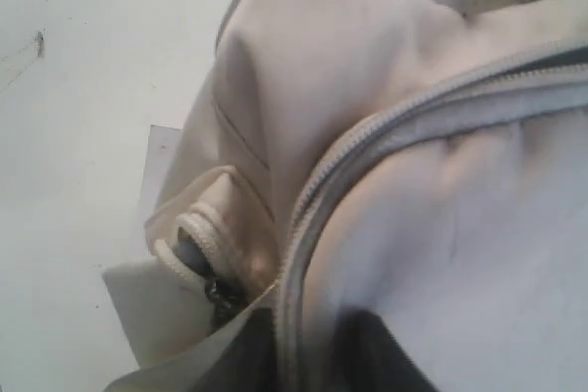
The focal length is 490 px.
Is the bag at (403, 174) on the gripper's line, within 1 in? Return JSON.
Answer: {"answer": false}
